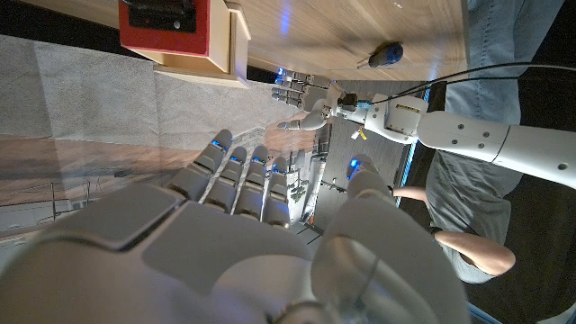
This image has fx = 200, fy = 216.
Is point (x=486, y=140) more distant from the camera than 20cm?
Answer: yes
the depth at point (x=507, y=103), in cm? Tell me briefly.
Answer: About 90.8cm.
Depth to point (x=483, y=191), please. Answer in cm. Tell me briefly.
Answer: 101.8cm or so.
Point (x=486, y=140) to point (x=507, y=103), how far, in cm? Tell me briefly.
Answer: About 86.5cm, straight-line.
